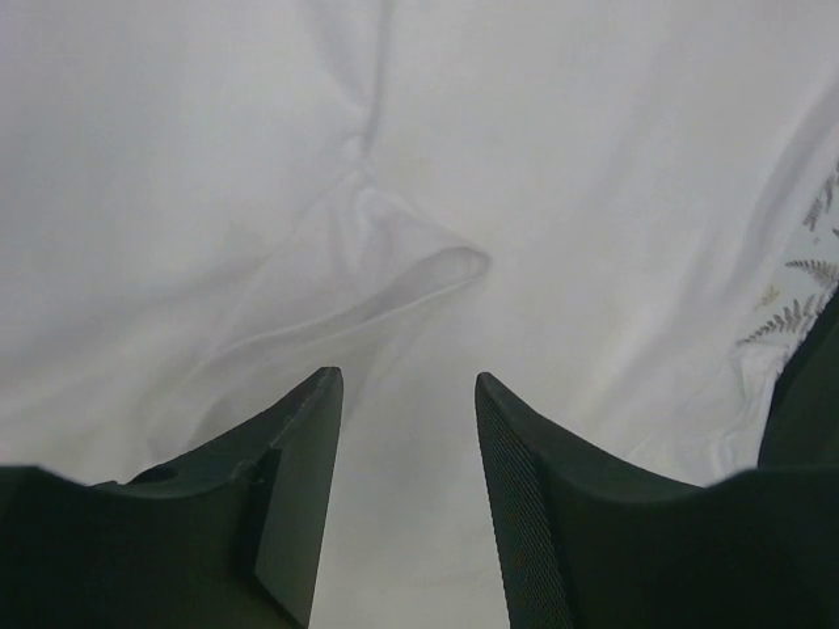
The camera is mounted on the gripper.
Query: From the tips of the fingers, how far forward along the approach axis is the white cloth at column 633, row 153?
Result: About 10.9 centimeters, forward only.
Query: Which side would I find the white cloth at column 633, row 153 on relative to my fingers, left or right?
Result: I'd say right.
